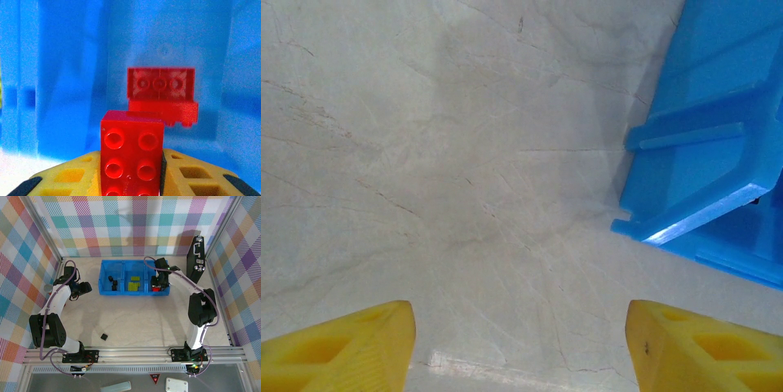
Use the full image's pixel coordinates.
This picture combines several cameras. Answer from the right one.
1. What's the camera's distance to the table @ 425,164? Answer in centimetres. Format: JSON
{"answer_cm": 20}
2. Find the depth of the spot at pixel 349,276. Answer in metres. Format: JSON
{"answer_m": 0.19}
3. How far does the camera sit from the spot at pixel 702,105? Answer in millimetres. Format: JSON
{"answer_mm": 167}
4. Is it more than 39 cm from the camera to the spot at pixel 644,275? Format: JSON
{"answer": false}
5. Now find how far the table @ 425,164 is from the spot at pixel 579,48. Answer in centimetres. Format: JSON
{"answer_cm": 13}
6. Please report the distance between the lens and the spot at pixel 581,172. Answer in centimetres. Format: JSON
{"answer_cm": 22}
